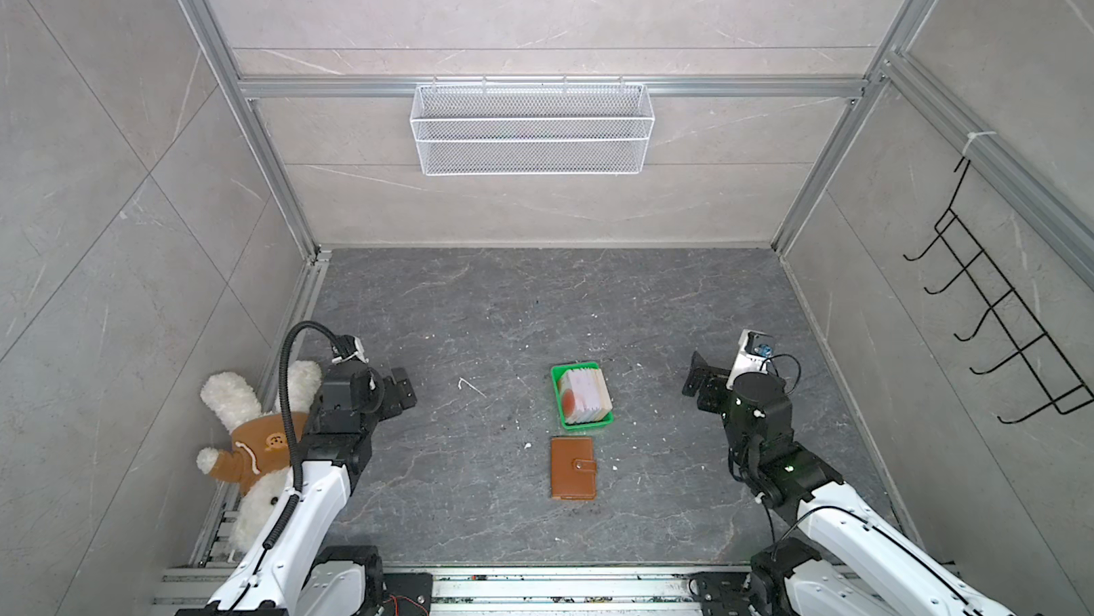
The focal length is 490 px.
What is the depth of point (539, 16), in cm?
85.0
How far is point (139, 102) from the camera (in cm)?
73.1
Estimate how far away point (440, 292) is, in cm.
114.4
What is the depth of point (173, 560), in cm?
79.7
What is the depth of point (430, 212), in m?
1.188
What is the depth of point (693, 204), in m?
1.179
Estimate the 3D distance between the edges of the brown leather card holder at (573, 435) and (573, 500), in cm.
11.0
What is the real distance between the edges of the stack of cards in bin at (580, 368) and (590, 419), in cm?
9.6
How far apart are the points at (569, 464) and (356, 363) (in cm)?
41.9
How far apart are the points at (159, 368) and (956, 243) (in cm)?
126.5
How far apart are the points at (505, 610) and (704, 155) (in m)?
0.941
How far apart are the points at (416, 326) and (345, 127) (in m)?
0.439
